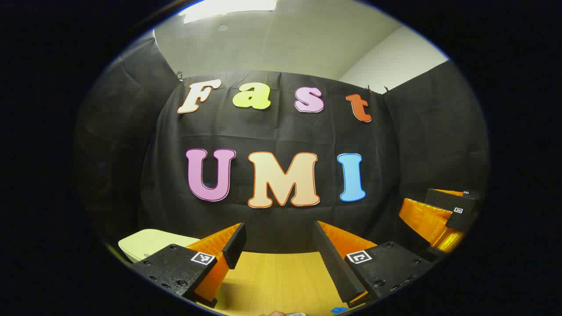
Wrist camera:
The camera is separated from the spot at pixel (251, 69) by 188.4cm.
The spot at pixel (261, 219) has a depth from the camera of 62.1cm.
The real-world distance between the spot at pixel (197, 112) and the spot at pixel (261, 219) is approximately 77.1cm.
The spot at pixel (385, 138) has a depth from the camera of 70.5cm.
From where the picture was taken, the spot at pixel (221, 113) is about 70.3cm away.
The spot at pixel (197, 112) and the spot at pixel (324, 59) differ in depth, and the closer of them is the spot at pixel (197, 112).
The segment joining the spot at pixel (251, 69) and the spot at pixel (267, 168) has a length of 223.5cm.
In this image, the depth of the spot at pixel (267, 168) is roughly 66.4cm.
